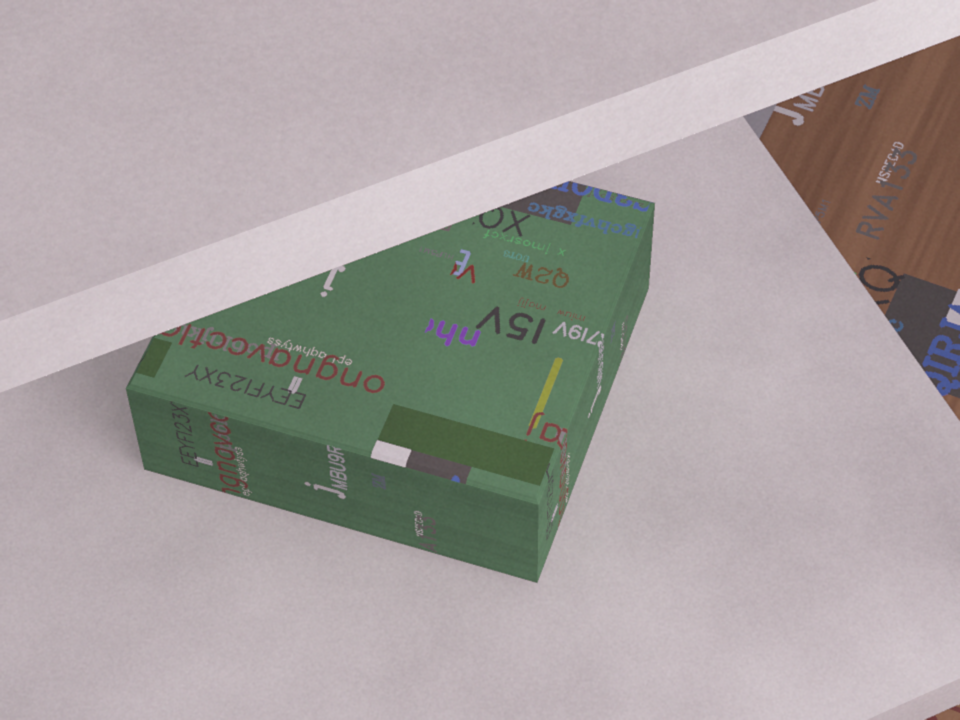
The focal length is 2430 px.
1. Is the box at column 415, row 380 out past 28cm from the camera?
yes
2. Tell me how far into the scene the spot at column 400, row 249 sits, measured from the camera.
46.8cm
3. Let me know the depth of the spot at column 427, row 301.
46.0cm
4. please estimate depth for the spot at column 37, row 310
25.1cm
5. what depth is the spot at column 221, row 693 at
44.5cm
